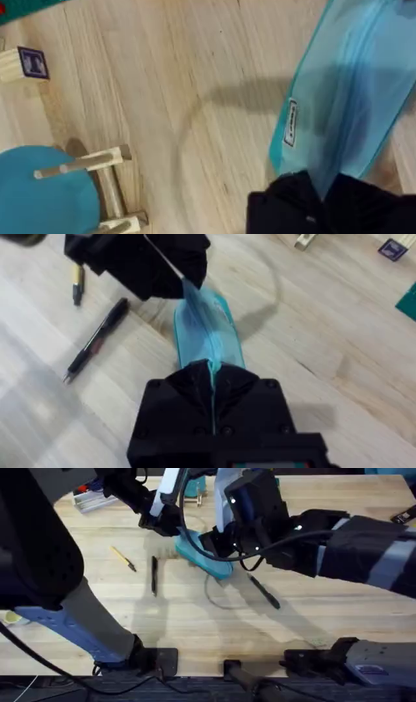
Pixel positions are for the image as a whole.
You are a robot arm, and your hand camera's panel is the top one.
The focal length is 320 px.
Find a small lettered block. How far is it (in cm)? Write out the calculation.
Pixel: (31, 61)
Endpoints: (22, 47), (22, 80)
Size in the image = 80 − 47 = 33 px
Real size ≈ 3.2 cm
Distance from the camera = focal length × real size ÷ size in the image = 320 × 3.2 ÷ 33 = 31.0 cm
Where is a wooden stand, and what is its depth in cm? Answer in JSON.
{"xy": [115, 193], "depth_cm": 31.8}
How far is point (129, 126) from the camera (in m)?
0.313
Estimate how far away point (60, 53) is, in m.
0.321
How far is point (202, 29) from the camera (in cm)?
28.3
